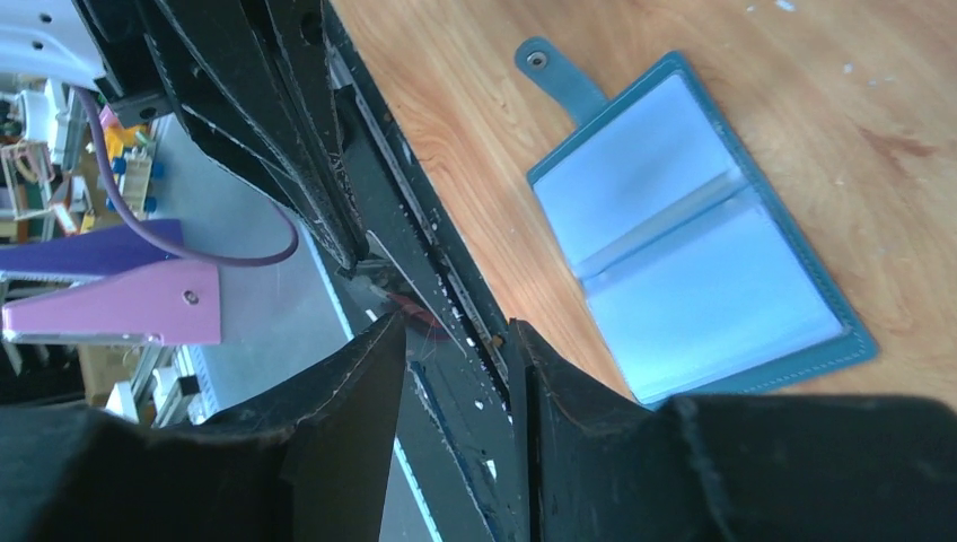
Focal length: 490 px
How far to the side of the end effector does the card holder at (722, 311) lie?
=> 11.7 centimetres to the right.
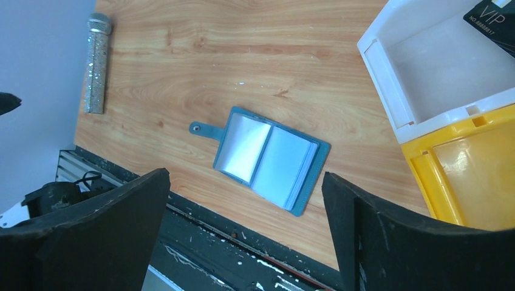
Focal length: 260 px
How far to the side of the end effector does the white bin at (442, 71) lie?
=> 19.9 centimetres to the right.
